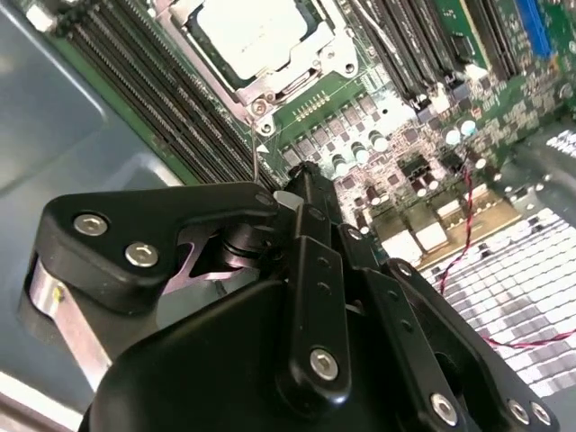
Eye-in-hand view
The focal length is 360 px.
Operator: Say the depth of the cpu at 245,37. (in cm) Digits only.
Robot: 17.6
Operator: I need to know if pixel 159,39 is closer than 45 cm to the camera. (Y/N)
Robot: Y
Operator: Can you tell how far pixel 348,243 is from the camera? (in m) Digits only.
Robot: 0.119
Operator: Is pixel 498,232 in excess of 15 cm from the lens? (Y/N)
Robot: Y
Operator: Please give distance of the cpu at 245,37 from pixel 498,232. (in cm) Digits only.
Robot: 17.3
